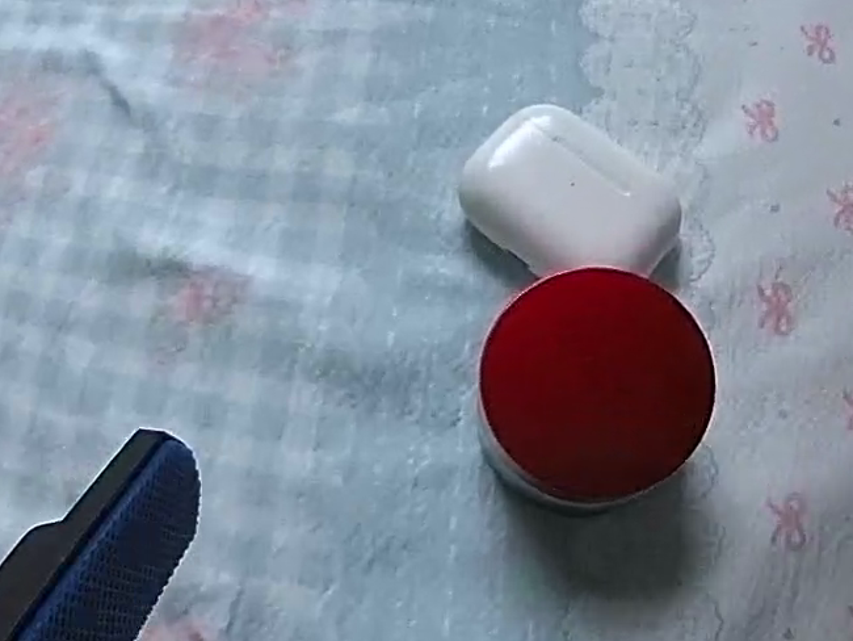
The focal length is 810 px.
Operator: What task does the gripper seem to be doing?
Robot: Possibly reaching for small objects
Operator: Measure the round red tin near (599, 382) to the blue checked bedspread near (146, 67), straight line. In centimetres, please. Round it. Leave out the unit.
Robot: 20
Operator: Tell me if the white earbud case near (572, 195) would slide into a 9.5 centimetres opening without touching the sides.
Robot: yes
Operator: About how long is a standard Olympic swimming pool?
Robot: 50 metres
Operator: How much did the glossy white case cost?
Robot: I can't tell its price from the photo.
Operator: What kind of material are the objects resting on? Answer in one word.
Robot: Fabric
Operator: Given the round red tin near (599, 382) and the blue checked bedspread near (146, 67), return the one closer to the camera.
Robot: round red tin
